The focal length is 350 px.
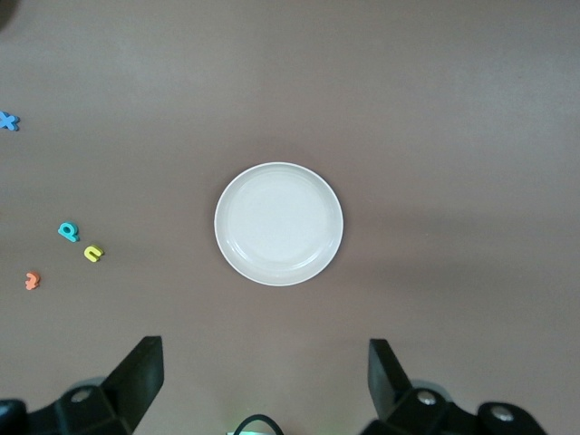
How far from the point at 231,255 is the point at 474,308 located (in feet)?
1.384

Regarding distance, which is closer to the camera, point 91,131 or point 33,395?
point 91,131

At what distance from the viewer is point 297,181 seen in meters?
0.543

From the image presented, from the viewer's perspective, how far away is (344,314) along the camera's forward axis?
0.604 meters

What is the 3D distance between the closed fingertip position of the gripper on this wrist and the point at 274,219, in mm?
402

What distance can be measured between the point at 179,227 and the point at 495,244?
51.6cm

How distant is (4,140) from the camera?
1.773 ft

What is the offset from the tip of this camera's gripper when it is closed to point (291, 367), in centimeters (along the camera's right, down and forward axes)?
(0.9, 20.9, 46.9)

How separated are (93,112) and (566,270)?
31.48 inches

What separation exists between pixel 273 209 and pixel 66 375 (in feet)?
1.652

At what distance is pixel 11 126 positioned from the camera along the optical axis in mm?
527

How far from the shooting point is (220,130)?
0.533 meters

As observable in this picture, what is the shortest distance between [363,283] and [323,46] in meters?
0.374

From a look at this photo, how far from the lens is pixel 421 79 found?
1.674ft

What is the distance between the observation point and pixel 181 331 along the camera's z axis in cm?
62.0

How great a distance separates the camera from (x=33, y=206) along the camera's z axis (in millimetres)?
565

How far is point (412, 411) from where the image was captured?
9.9cm

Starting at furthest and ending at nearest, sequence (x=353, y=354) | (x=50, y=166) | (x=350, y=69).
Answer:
(x=353, y=354) > (x=50, y=166) > (x=350, y=69)

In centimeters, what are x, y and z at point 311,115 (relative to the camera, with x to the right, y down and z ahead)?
(2.8, -15.5, 52.5)

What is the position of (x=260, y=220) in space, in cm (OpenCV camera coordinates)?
(-5.1, 0.3, 56.2)

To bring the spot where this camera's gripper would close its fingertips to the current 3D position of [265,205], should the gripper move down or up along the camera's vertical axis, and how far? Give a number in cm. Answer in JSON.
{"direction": "up", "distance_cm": 8.1}

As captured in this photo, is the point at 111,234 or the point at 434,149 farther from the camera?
the point at 111,234

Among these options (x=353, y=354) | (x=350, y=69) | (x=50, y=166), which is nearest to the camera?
(x=350, y=69)

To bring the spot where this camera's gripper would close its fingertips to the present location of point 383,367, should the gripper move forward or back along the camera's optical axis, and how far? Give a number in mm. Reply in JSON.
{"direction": "back", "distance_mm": 40}

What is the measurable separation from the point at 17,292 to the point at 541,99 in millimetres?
905

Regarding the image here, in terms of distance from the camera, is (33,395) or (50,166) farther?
(33,395)

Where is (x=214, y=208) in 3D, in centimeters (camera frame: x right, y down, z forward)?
(-12.5, -1.6, 56.3)
